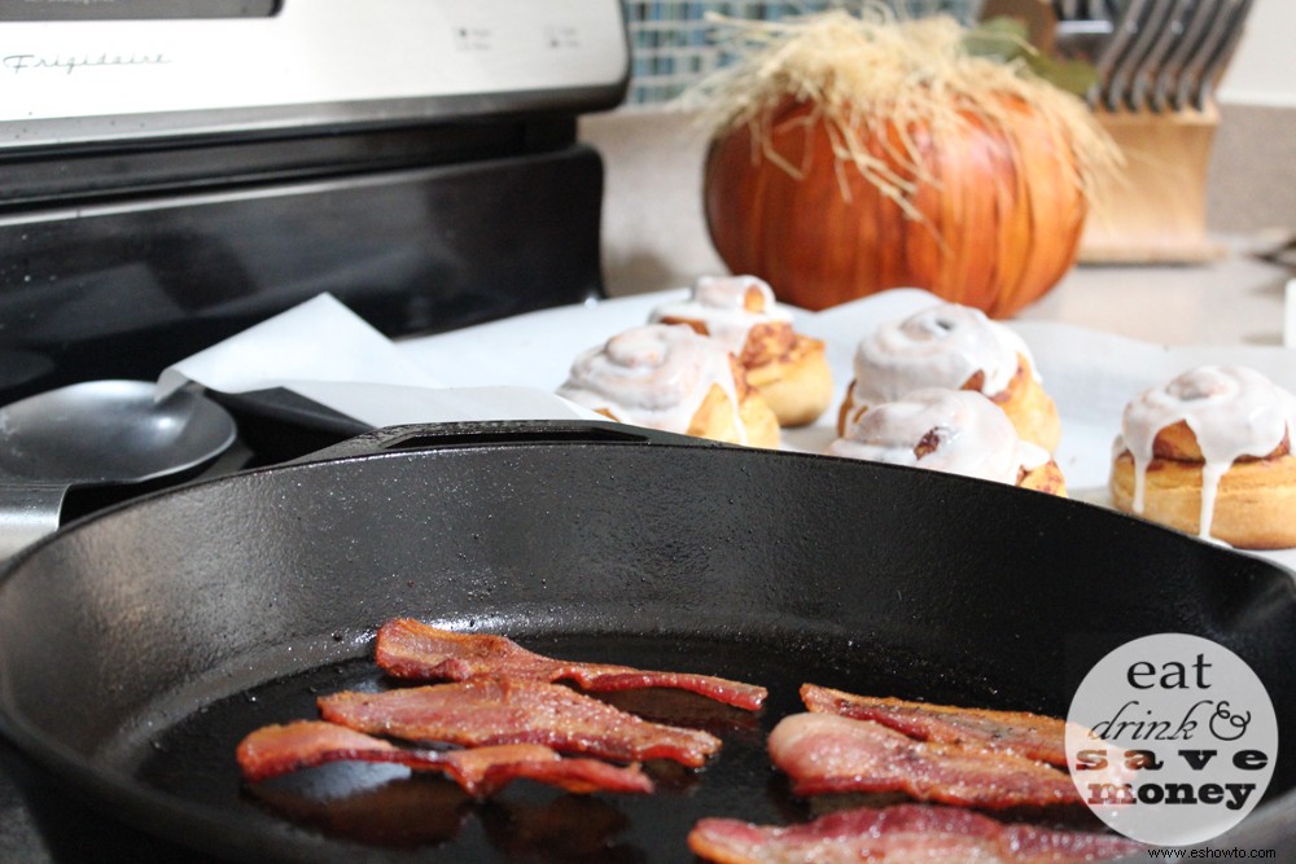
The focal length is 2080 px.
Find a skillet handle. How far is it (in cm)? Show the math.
Location: (498, 435)
Edge pixels: (288, 463), (719, 443)
Apparent span = √((719 - 288)² + (463 - 443)²) = 431 px
Physical span ≈ 13.9 cm
Distance from the camera = focal length × physical span / apparent span = 2080 × 13.9 / 431 = 67.1 cm
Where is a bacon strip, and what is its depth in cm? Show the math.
Location: (454, 763)
Edge pixels: (240, 744), (648, 779)
Apparent span = √((648 - 240)² + (779 - 744)²) = 409 px
Physical span ≈ 11.1 cm
Distance from the camera = focal length × physical span / apparent span = 2080 × 11.1 / 409 = 56.4 cm
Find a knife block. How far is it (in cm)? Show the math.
Location: (1154, 191)
Edge pixels: (1132, 263), (1177, 112)
Apparent span = √((1177 - 1132)² + (263 - 112)²) = 158 px
Physical span ≈ 10.2 cm
Distance from the camera = focal length × physical span / apparent span = 2080 × 10.2 / 158 = 134.3 cm
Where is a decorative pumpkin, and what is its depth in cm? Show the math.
Location: (894, 167)
Edge pixels: (712, 140), (1085, 191)
Apparent span = √((1085 - 712)² + (191 - 140)²) = 376 px
Physical span ≈ 19.8 cm
Distance from the camera = focal length × physical span / apparent span = 2080 × 19.8 / 376 = 109.5 cm
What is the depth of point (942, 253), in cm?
108.1
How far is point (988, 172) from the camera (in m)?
1.072
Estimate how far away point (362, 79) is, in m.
0.894
